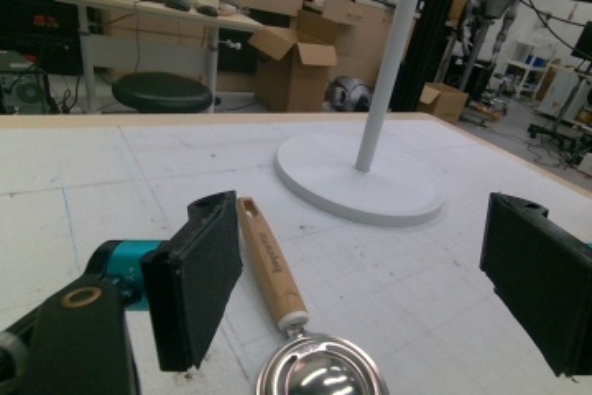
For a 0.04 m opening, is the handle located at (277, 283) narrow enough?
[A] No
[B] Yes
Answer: B
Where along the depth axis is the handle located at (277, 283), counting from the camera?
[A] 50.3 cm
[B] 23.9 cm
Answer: B
